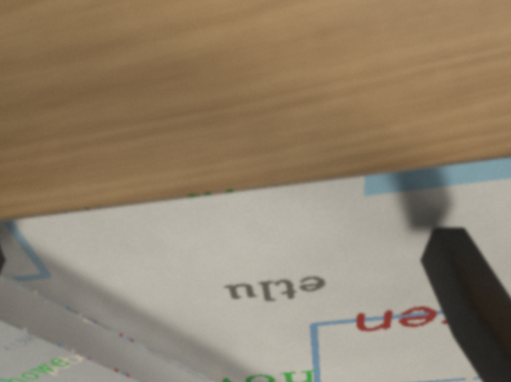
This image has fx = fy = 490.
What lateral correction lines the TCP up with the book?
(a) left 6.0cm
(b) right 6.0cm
a
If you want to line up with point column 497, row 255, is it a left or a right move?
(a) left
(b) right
b
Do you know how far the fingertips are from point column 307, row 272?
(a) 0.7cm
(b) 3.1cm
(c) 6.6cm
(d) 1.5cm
b
